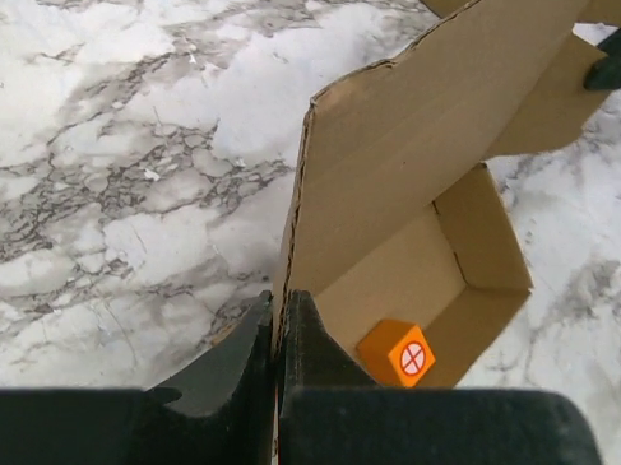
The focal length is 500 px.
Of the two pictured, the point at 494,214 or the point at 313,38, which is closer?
the point at 494,214

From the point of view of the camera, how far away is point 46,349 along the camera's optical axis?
24.6 cm

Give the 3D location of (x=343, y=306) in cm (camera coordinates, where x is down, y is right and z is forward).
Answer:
(4.5, 2.0, 30.5)

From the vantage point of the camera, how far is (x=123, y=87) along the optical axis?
0.984 feet

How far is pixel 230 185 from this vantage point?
0.31 m

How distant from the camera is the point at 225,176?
12.21 inches

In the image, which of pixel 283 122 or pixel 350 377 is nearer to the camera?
pixel 350 377

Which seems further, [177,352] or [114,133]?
[114,133]

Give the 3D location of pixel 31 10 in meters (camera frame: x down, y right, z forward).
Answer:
(-0.130, -0.164, 0.291)

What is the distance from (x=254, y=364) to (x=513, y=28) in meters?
0.13

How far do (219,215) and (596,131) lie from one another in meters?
0.38

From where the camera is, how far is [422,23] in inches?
16.57

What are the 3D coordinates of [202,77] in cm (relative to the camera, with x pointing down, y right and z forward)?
(-10.0, -7.0, 32.3)

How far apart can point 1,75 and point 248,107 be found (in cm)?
14.1

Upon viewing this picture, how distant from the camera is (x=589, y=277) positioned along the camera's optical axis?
1.362ft

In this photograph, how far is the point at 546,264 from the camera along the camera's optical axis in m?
0.40

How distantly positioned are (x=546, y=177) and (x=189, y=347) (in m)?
0.33

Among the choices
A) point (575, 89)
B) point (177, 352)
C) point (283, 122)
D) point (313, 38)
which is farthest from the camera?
point (313, 38)

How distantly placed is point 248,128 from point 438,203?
137 mm

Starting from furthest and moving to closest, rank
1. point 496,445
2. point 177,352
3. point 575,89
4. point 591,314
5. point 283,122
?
point 591,314 → point 283,122 → point 177,352 → point 575,89 → point 496,445

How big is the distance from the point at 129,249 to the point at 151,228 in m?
0.02

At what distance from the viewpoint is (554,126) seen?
0.860 ft

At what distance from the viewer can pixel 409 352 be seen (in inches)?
11.39
